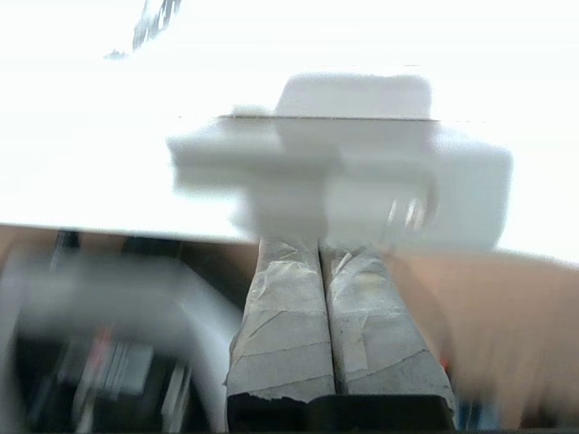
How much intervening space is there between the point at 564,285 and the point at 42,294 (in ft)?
2.482

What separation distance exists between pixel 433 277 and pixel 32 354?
605 mm

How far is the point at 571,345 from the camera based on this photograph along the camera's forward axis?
668mm

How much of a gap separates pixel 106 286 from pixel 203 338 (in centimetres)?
14.1

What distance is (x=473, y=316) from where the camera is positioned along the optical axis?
2.228 feet

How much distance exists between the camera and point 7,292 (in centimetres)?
52.3

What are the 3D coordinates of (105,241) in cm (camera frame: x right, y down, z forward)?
(-34.2, 4.5, 75.0)

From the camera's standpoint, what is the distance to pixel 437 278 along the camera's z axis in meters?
0.675

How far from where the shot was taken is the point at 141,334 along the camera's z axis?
508 mm

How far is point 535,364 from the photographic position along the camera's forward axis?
0.681 metres

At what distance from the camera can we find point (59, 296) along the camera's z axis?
0.513 meters

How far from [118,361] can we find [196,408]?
0.119 meters

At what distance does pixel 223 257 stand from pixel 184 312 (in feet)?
0.806

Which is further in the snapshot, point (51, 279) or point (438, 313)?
point (438, 313)

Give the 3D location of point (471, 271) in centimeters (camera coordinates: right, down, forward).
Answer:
(29.1, 8.7, 66.5)

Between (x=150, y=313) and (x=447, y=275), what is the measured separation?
1.512ft

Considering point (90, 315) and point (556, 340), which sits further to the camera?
point (556, 340)

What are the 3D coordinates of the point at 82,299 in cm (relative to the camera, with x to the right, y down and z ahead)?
(-26.3, 10.5, 51.0)

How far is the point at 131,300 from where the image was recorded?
0.503 meters

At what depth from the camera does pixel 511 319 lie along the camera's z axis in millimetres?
671
